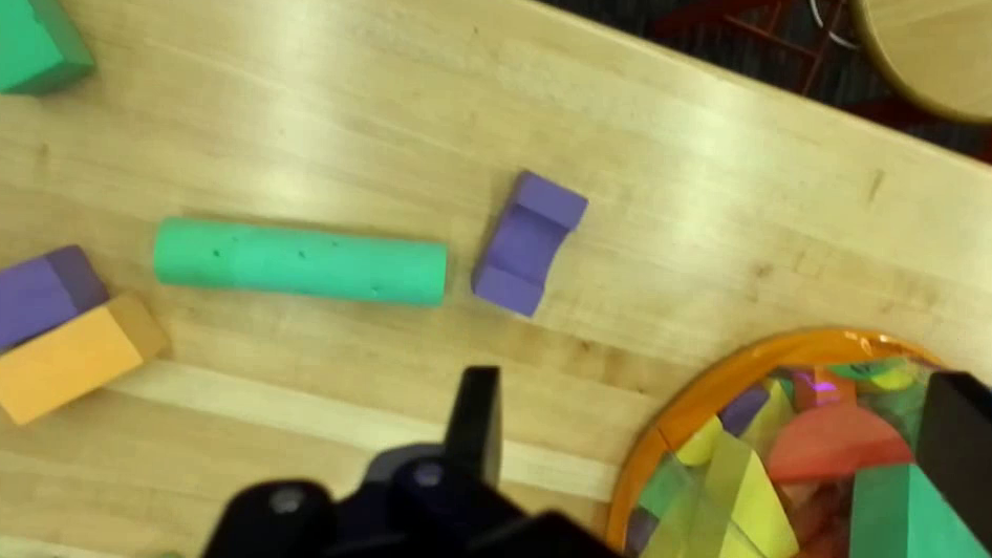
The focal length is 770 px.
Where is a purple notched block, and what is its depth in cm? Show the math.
Position in the image: (527, 244)
Opposite edges: (496, 304), (555, 184)
Span in the image = sqrt((555 - 496)^2 + (304 - 184)^2) = 134 px
Real span: about 7.5 cm
Distance = focal length * real span / span in the image = 770 * 7.5 / 134 = 43.1 cm
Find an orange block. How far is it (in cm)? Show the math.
Position in the image: (72, 359)
Opposite edges: (57, 327), (90, 392)
Span in the image = sqrt((90 - 57)^2 + (392 - 327)^2) = 73 px
Real span: about 3.9 cm
Distance = focal length * real span / span in the image = 770 * 3.9 / 73 = 41.1 cm
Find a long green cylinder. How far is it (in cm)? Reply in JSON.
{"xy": [299, 260], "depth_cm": 41.7}
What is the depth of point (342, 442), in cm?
47.6
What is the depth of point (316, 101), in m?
0.434
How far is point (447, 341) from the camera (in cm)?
47.4
